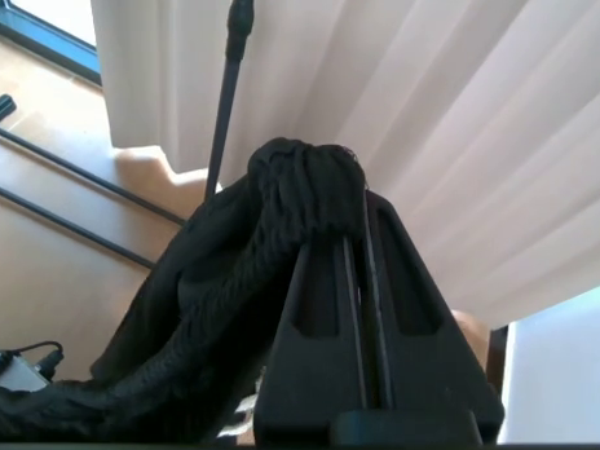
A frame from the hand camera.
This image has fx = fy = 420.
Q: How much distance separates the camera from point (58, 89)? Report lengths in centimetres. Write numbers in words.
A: one hundred forty-two centimetres
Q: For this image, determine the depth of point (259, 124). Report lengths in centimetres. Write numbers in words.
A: one hundred seven centimetres
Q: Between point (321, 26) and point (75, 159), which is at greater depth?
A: point (75, 159)
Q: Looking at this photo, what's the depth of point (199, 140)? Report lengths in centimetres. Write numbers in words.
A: one hundred twenty-five centimetres
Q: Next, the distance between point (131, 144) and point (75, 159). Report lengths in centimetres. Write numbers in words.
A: seventeen centimetres
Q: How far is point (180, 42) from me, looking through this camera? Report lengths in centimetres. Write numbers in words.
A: ninety-six centimetres
